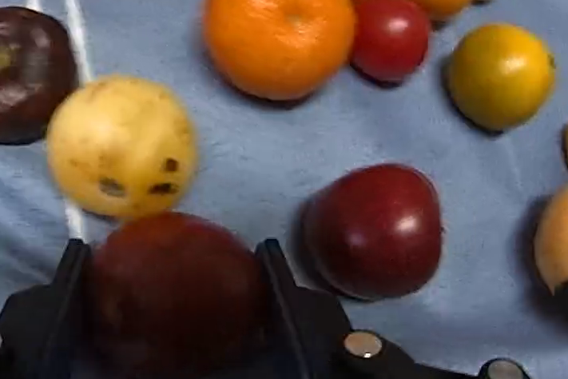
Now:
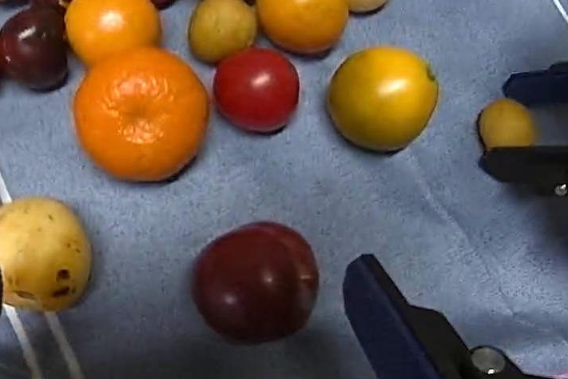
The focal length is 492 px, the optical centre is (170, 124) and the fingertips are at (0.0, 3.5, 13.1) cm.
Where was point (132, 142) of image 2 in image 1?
[281, 42]
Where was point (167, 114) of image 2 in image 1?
[325, 21]
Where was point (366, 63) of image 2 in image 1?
[496, 35]
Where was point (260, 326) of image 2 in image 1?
[383, 278]
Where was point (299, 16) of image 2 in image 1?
out of view
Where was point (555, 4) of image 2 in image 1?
out of view
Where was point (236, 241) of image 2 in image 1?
[374, 176]
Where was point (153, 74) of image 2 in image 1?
out of view
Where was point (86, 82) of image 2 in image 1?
out of view
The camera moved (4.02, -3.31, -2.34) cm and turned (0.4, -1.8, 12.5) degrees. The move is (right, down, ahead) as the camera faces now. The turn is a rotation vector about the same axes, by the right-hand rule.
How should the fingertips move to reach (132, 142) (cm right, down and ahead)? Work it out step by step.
Match in image 1: (281, 42)
Lens distortion: small
Corrected for the turn = (281, 42) rotated by (-0.4, 1.8, -12.5) degrees = (277, 21)
Parallax in x = 277 − 132 = 145 px
Pixels from centre = 277 − 170 = 107 px
Depth = (focal length × move right − pixels from centre × move ahead) / parallax = (492 × 4.02 − 107 × (-2.34)) / 145 = (1977.84 − (-250.38)) / 145 = 2228.22 / 145 = 15.4 cm
Right of the camera = (x − centre x) × depth / focal length = (132 − 170) × 15.4 / 492 = -1.2 cm
Down from the camera = (y − centre y) × depth / focal length = (142 − 124) × 15.4 / 492 = 0.6 cm
Offset = (right, down, depth) − fingertips = (-1.2, 0.6, 15.4) − (0.0, 3.5, 13.1) = (-1.2, -2.9, 2.3) cm
Between the fingers? no
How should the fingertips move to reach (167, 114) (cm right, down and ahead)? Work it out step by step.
Match in image 1: (325, 21)
Lens distortion: small
Corrected for the turn = (325, 21) rotated by (-0.4, 1.8, -12.5) degrees = (316, -9)
Parallax in x = 316 − 167 = 149 px
Pixels from centre = 316 − 170 = 146 px
Depth = (focal length × move right − pixels from centre × move ahead) / parallax = (492 × 4.02 − 146 × (-2.34)) / 149 = (1977.84 − (-341.64)) / 149 = 2319.48 / 149 = 15.6 cm
Right of the camera = (x − centre x) × depth / focal length = (167 − 170) × 15.6 / 492 = -0.1 cm
Down from the camera = (y − centre y) × depth / focal length = (114 − 124) × 15.6 / 492 = -0.3 cm
Offset = (right, down, depth) − fingertips = (-0.1, -0.3, 15.6) − (0.0, 3.5, 13.1) = (-0.1, -3.8, 2.5) cm
Between the fingers? no
